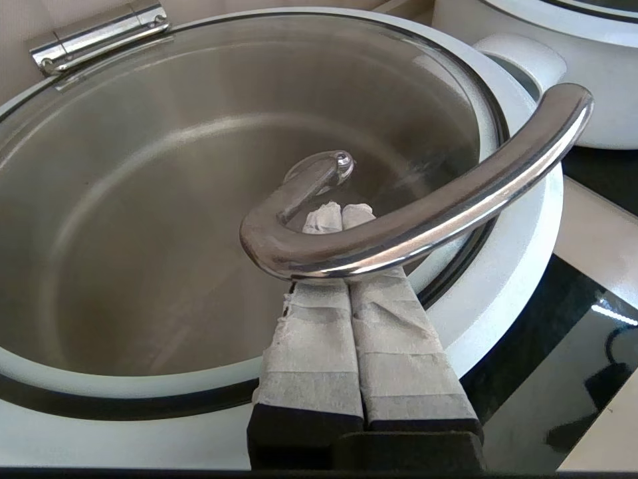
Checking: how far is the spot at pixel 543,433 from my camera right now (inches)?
Approximately 11.4 in
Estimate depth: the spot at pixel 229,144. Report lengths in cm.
Approximately 36.4 cm
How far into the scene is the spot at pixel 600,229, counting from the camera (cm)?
Approximately 38.8 cm
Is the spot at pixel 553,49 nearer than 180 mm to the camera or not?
No
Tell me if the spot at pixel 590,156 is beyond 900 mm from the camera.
No
